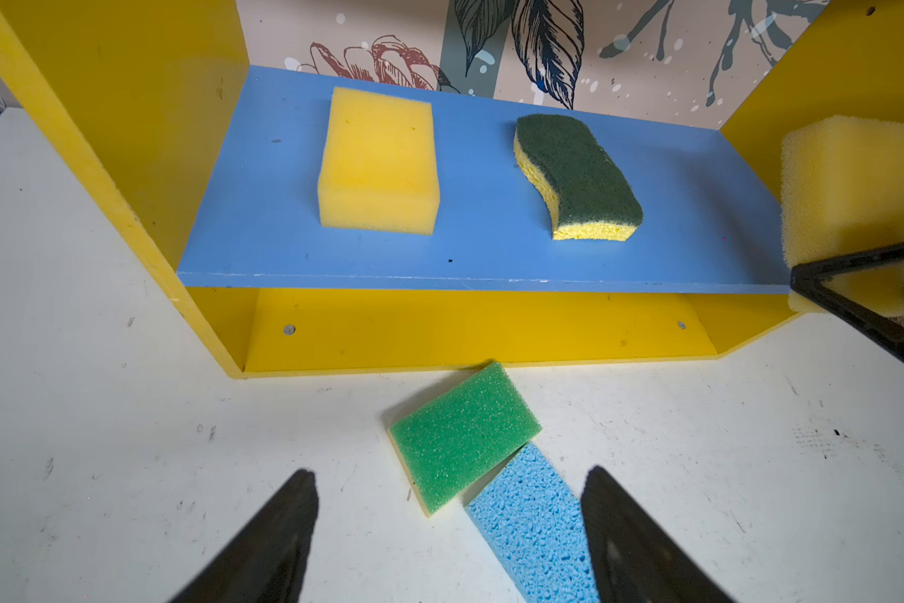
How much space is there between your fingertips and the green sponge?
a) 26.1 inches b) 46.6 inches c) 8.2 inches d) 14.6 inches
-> c
